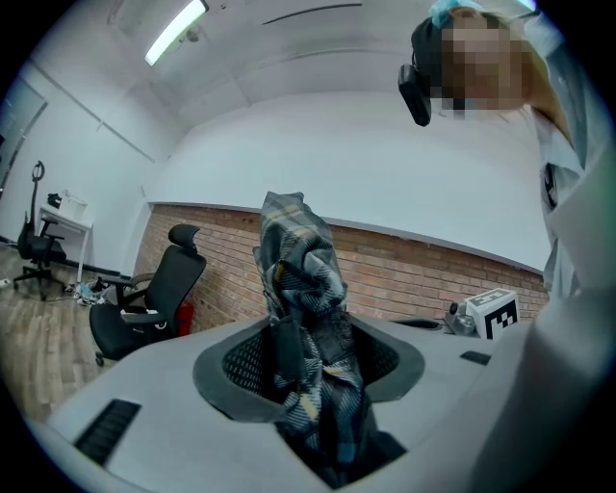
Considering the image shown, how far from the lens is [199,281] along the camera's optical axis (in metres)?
1.130

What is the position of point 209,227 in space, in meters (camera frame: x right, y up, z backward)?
(-0.957, 0.167, -1.255)

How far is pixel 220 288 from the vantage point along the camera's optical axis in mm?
1050

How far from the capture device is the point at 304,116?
3.781 feet

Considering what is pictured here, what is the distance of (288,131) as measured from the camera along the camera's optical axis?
3.720ft

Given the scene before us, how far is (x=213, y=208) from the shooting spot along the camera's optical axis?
51.30 inches

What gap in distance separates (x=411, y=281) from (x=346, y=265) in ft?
1.361

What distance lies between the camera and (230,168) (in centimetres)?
119.3

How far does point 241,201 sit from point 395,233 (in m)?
1.077

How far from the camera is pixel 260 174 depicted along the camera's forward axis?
3.465ft

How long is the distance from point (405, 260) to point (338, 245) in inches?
17.02

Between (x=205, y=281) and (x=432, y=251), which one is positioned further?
(x=205, y=281)

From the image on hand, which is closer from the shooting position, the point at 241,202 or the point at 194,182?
the point at 241,202

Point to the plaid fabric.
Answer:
(300, 280)

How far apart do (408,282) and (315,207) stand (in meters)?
0.724

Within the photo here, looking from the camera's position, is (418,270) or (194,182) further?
(194,182)

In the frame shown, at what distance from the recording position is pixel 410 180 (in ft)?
2.415

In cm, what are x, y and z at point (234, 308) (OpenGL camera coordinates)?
(-55.2, -48.1, -97.6)
